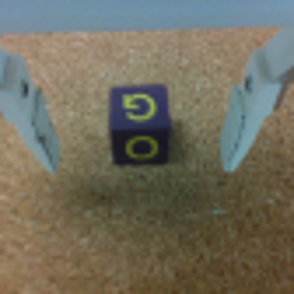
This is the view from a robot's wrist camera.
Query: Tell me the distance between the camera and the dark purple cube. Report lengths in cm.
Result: 20.7 cm
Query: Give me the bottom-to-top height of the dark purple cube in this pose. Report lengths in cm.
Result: 3.5 cm
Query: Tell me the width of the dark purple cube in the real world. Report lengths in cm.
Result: 3.3 cm
